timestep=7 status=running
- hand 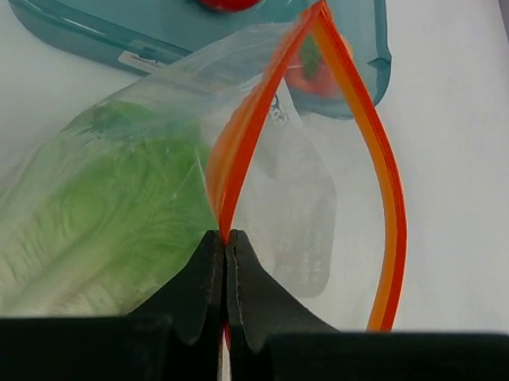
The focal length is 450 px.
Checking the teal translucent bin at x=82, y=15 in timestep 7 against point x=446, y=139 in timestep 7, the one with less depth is the teal translucent bin at x=82, y=15 in timestep 7.
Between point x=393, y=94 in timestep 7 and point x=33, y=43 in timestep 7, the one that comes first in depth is point x=33, y=43 in timestep 7.
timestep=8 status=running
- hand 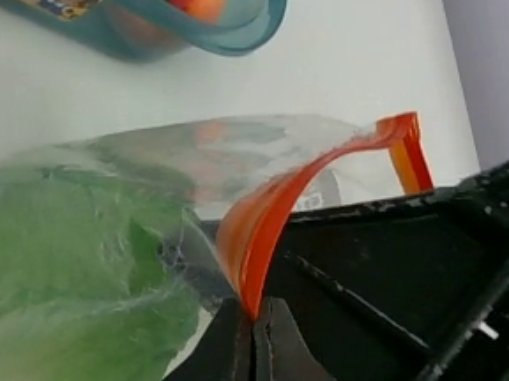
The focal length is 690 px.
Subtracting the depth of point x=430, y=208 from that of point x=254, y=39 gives 25.3 cm.
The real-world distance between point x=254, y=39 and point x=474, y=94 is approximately 48.9 cm.
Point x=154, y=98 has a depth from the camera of 46.0 cm.
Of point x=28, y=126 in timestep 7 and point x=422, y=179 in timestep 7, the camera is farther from point x=422, y=179 in timestep 7.
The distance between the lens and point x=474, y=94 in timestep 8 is 83.5 cm.
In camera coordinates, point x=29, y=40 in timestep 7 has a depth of 33.7 cm.
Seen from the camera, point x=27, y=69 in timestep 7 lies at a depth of 33.1 cm.
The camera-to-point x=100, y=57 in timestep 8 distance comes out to 43.7 cm.
